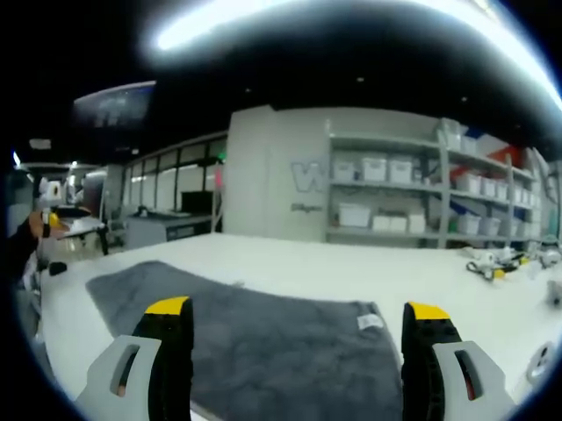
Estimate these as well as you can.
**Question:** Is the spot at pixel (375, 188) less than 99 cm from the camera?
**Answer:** No.

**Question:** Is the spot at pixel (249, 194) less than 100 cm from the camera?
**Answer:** No.

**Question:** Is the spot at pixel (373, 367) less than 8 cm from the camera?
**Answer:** No.

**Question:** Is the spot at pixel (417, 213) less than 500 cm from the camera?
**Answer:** Yes.

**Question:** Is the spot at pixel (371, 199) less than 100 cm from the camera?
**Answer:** No.

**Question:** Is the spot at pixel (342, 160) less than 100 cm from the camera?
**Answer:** No.

